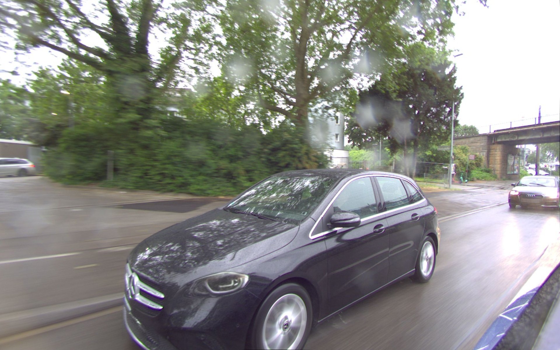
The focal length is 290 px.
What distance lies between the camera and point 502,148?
38373mm

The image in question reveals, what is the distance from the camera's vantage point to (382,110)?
2190 centimetres

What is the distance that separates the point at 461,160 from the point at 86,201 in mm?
34836

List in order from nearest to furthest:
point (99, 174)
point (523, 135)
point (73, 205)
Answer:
point (73, 205) < point (99, 174) < point (523, 135)

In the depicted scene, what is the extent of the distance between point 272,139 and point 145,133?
632cm

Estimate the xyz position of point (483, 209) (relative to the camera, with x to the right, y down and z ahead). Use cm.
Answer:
(819, 146, 1148)

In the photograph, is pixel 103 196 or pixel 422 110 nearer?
pixel 103 196

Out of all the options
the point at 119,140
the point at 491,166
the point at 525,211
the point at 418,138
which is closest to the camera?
the point at 525,211

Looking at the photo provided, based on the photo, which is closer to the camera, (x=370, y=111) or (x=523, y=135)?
(x=370, y=111)

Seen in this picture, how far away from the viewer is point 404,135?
75.4ft

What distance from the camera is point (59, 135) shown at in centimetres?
1878

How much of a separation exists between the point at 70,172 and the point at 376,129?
22343 millimetres

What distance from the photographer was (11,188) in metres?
13.6

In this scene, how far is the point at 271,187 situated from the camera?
4.03 m

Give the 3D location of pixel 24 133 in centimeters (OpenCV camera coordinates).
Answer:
(-1679, -247, 1935)

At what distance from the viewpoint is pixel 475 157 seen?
105ft

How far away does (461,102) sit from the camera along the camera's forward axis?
74.4ft

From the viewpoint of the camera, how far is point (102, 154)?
16.3 m

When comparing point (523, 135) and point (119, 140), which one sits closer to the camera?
point (119, 140)

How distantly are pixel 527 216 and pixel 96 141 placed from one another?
2032 cm

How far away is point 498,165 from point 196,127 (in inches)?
1631

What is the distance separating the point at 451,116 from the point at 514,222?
17882 mm

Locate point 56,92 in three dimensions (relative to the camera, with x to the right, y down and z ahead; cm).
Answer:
(-1441, -500, 1900)
